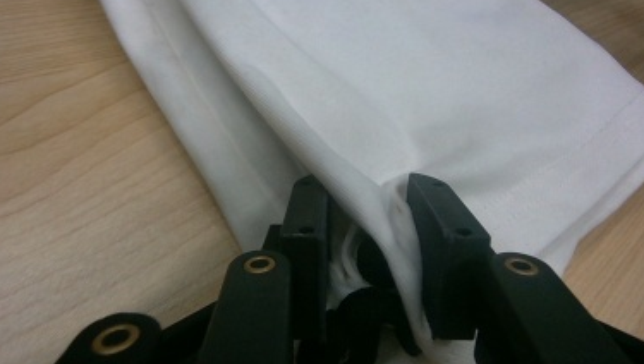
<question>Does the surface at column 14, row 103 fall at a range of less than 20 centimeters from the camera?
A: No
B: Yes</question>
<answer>B</answer>
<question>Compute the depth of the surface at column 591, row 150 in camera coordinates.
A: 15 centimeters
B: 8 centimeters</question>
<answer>A</answer>
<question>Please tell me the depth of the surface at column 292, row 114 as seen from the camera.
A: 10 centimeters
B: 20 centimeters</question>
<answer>A</answer>
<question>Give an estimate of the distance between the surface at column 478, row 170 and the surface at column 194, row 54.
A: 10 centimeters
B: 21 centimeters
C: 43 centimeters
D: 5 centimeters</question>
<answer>A</answer>
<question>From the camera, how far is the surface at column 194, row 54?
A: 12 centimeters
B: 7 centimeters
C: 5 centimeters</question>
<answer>A</answer>
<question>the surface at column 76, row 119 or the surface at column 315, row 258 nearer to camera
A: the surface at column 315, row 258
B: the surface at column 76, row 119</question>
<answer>A</answer>
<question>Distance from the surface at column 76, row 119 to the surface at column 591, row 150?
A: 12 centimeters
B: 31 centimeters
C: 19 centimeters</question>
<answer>C</answer>
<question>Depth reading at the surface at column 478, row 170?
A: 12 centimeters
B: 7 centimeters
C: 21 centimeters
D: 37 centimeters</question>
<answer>A</answer>
